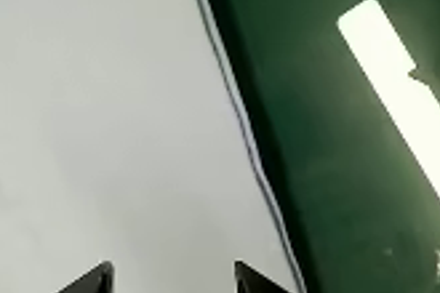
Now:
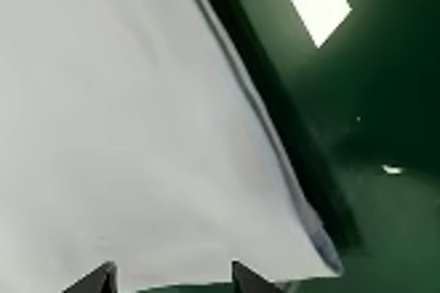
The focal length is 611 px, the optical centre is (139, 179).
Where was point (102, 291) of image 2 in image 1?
on the gripper
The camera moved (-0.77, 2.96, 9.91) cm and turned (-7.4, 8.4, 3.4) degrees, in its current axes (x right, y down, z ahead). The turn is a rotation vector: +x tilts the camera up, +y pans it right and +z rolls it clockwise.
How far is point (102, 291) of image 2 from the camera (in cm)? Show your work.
In image 1: it moves with the camera, so can't triangulate
Depth by eye ≈ 14.8 cm
